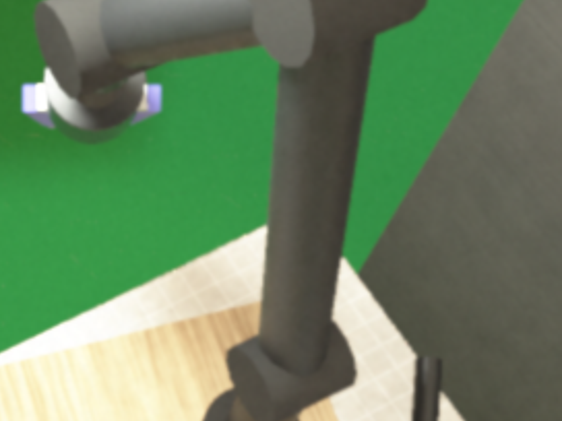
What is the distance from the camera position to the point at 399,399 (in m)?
1.107

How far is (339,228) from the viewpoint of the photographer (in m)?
0.766

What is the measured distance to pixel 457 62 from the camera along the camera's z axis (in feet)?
8.414

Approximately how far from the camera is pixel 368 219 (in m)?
2.320

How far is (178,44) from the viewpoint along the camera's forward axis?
0.714 meters

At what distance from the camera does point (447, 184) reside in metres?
1.318

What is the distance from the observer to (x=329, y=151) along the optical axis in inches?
27.88
